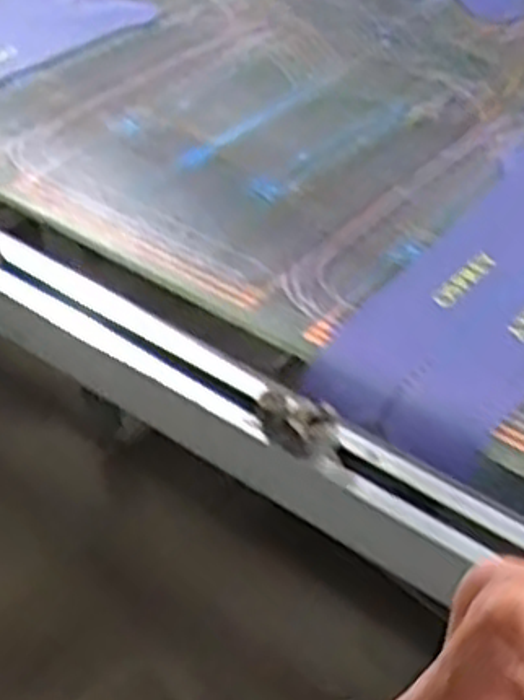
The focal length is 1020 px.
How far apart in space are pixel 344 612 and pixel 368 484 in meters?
0.709

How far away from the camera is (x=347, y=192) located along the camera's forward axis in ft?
3.356

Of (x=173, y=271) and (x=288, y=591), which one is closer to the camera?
(x=173, y=271)

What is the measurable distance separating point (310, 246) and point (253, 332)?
0.382 ft

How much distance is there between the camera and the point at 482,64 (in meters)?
1.202

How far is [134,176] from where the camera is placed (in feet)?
3.483

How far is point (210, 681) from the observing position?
4.619 feet

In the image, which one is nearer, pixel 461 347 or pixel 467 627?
pixel 467 627

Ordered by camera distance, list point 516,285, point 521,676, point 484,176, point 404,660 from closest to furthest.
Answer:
point 521,676 < point 516,285 < point 484,176 < point 404,660

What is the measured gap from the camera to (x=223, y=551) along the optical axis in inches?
59.10

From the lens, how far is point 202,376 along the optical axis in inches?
31.87

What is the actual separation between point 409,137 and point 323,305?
0.917 feet

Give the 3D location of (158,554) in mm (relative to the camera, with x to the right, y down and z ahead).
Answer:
(-155, 311, 1548)

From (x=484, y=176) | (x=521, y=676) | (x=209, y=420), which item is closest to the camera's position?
(x=521, y=676)

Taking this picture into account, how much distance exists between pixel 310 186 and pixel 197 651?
29.02 inches

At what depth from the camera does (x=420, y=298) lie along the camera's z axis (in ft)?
2.948

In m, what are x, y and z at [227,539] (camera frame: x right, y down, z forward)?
(-0.050, 0.283, 1.507)

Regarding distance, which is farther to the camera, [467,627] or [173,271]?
[173,271]

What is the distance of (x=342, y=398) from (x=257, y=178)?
12.25 inches

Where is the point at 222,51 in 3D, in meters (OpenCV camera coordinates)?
(-0.044, -0.351, 1.241)

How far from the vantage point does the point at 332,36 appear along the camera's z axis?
1.272 meters

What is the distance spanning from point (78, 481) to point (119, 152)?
720 millimetres

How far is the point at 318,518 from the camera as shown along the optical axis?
75.1 cm
